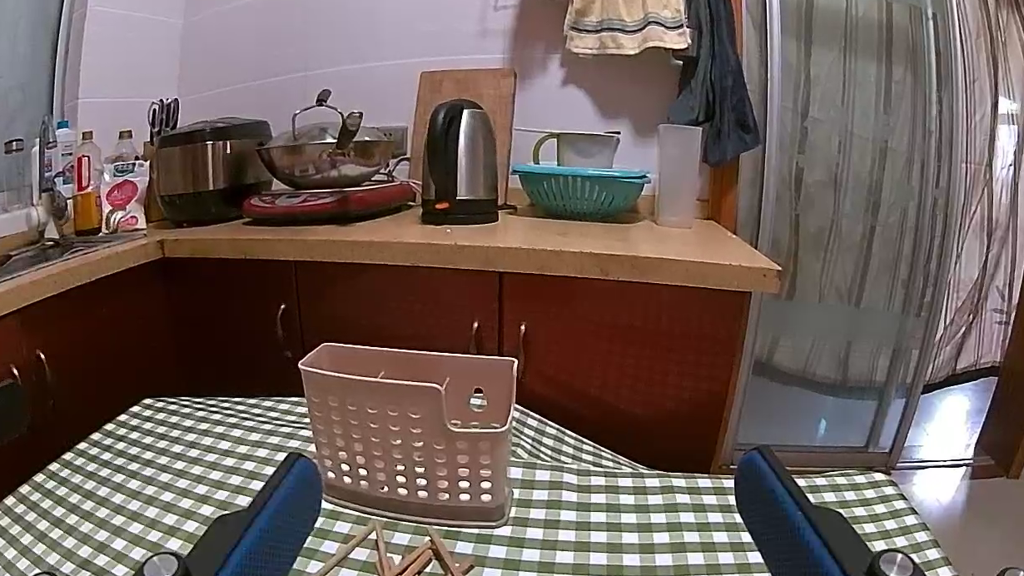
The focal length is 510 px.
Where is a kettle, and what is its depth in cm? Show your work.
Location: (459, 176)
Edges: (422, 162), (497, 160)
Size in the image = √((497 − 422)² + (162 − 160)²) = 75 px
True size ≈ 13.8 cm
Depth = focal length × true size ÷ size in the image = 510 × 13.8 ÷ 75 = 93.8 cm
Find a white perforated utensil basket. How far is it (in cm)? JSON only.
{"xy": [412, 432], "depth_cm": 40.8}
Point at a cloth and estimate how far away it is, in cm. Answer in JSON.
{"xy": [625, 7], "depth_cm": 101.5}
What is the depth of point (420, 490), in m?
0.428
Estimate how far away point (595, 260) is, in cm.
70.9
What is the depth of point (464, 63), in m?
1.201
